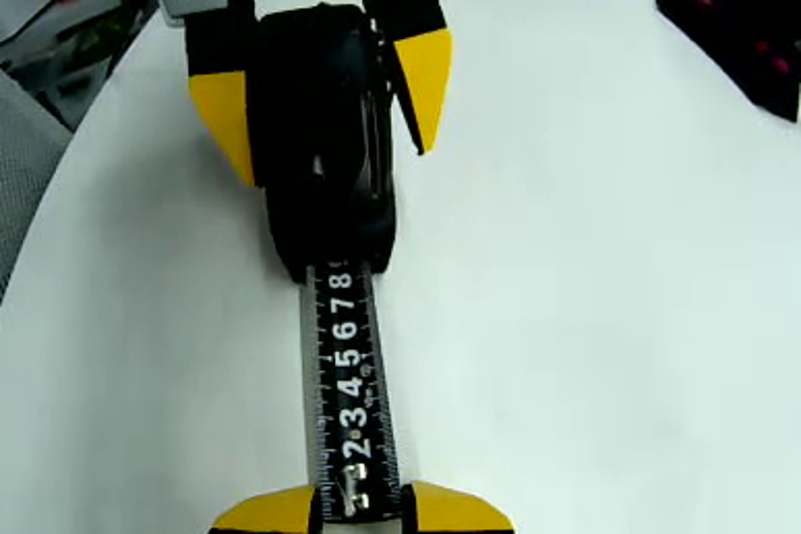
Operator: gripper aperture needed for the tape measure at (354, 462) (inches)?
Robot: Looks like 1.0in.
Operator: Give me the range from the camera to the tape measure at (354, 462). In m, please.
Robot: The tape measure at (354, 462) sits about 0.117m away.
